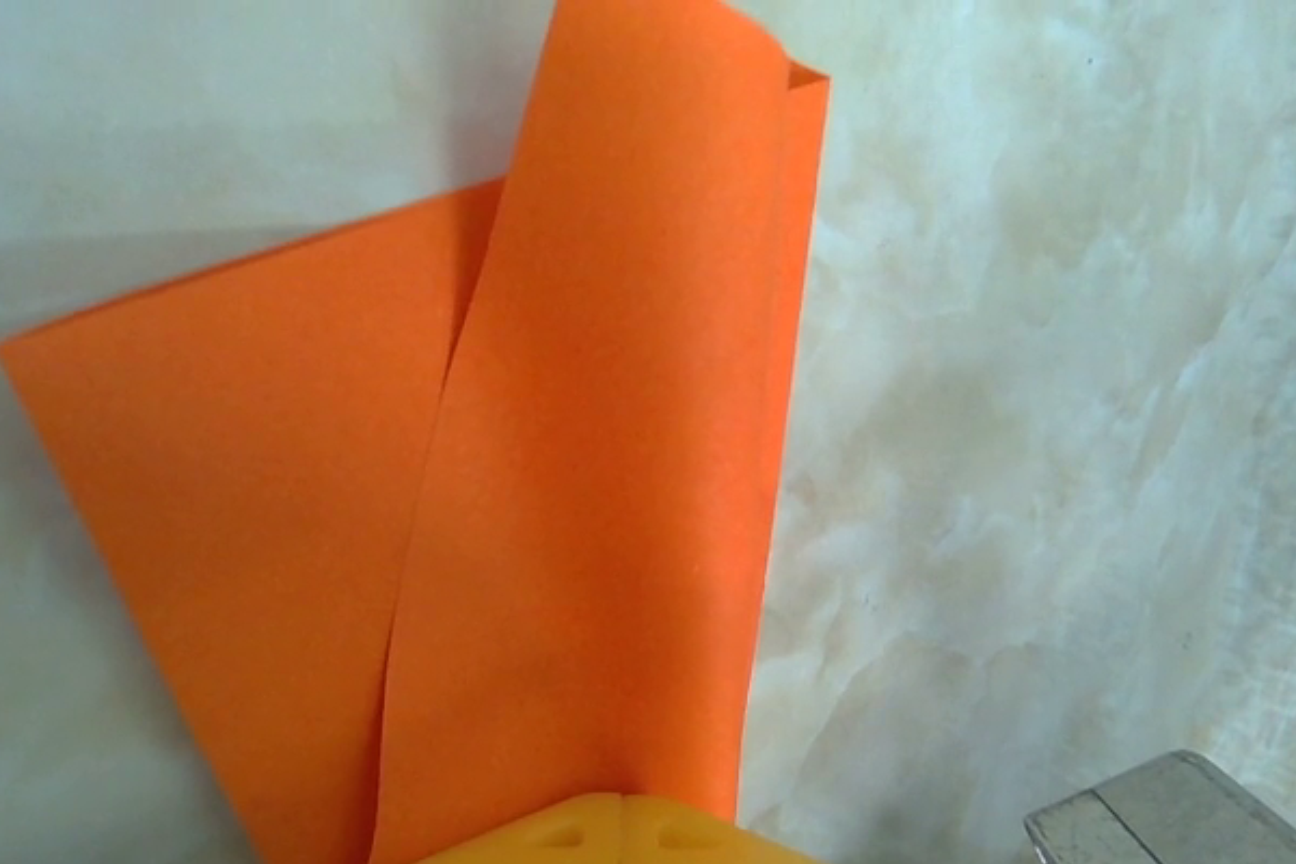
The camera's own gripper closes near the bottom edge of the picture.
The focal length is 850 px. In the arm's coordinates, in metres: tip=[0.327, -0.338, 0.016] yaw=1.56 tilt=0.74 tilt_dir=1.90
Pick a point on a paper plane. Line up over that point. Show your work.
Paper plane: pixel (584, 541)
Spot straight below the gripper: (609, 828)
Offset right in the image ≈ -0.006 m
Offset up in the image ≈ 0.035 m
Image right, in the arm's axes = (cos(yaw), sin(yaw)) = (cos(1.56), sin(1.56)) = (0.011, 1.000)
Image up, in the arm's axes = (-sin(yaw), cos(yaw)) = (-1.000, 0.011)
Move = offset right × image right + offset up × image up = -0.006 × (0.011, 1.000) + 0.035 × (-1.000, 0.011) = (-0.035, -0.006) m
Target = tip + move = (0.327, -0.338) + (-0.035, -0.006) = (0.292, -0.344) m
Distance to move = √((-0.035)² + (-0.006)²) = 0.036 m
Lined up to begin with (within 0.02 m)? 0.036 ≥ 0.02, so no
